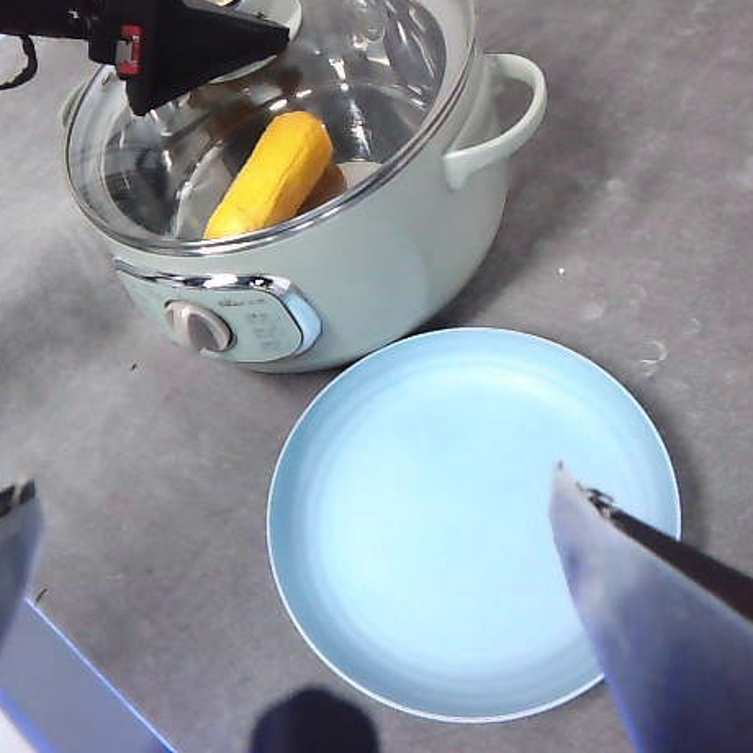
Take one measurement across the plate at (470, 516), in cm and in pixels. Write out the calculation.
Physical span ~ 20.0 cm
Opposite edges: (368, 696), (559, 345)
Span in the image = sqrt((559 - 368)**2 + (696 - 345)**2) = 400 px
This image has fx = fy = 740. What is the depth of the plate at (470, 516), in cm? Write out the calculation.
Depth = focal length * physical span / span in the image = 740 * 20.0 / 400 = 37.0 cm
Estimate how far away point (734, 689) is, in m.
0.088
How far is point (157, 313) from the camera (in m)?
0.417
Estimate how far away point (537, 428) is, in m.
0.390
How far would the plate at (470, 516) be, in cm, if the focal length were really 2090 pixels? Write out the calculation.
Depth = focal length * physical span / span in the image = 2090 * 20.0 / 400 = 104.5 cm
